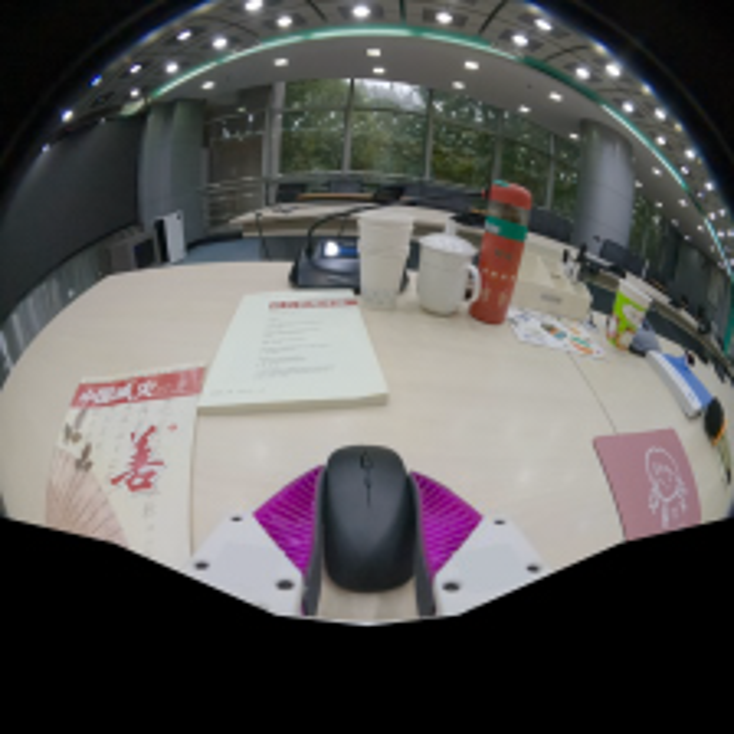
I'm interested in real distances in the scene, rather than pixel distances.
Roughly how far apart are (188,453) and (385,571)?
0.181 m

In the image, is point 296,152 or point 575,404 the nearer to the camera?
point 575,404

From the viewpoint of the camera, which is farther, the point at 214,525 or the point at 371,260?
the point at 371,260

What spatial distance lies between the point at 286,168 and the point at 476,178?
336.8 cm

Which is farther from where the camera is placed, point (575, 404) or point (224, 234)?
point (224, 234)

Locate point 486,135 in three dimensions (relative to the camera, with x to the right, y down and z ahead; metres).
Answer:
(2.123, -4.101, 3.461)

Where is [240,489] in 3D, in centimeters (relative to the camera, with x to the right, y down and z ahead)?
(-9.4, 9.2, 18.5)

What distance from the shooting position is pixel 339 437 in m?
0.235

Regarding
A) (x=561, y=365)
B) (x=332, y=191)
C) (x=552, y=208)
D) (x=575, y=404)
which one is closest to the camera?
(x=575, y=404)

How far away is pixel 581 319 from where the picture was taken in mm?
485

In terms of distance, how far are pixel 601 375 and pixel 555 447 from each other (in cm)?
21.9

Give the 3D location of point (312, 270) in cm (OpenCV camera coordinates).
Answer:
(-9.8, -17.3, 49.2)

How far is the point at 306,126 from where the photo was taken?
3.476 meters

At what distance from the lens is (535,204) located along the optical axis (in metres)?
4.147

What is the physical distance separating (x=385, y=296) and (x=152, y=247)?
4.367 meters

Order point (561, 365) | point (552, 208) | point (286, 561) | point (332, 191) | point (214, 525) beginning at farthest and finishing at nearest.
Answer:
point (552, 208), point (332, 191), point (561, 365), point (214, 525), point (286, 561)

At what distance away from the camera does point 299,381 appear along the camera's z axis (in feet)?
0.890

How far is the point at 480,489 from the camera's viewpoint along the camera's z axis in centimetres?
19.7

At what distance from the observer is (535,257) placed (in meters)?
0.515

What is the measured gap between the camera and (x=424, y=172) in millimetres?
4058

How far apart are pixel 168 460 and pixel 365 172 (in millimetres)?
5202

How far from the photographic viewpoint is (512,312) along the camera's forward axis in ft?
1.550

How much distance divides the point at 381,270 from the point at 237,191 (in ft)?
17.392
